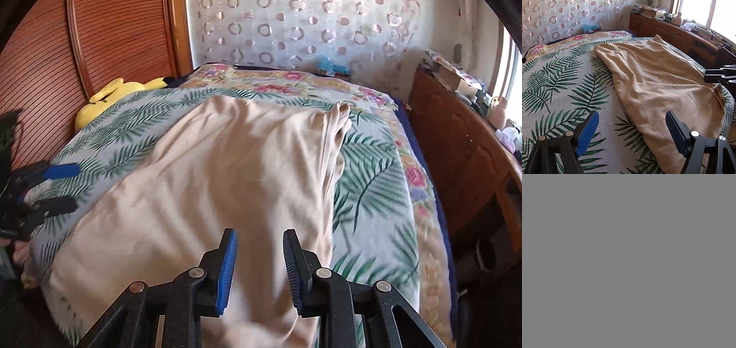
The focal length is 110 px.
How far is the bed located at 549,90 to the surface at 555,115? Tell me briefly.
Close to 0.067 m.
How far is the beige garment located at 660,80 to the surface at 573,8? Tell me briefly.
Close to 1.969 m.
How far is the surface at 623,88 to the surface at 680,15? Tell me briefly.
Close to 1.739 m.
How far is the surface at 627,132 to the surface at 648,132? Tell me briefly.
Close to 0.033 m.
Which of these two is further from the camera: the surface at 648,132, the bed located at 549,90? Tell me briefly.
The bed located at 549,90, I'd say.
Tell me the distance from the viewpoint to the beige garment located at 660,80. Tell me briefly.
Approximately 0.218 m.
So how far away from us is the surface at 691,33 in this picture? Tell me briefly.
1.075 m.
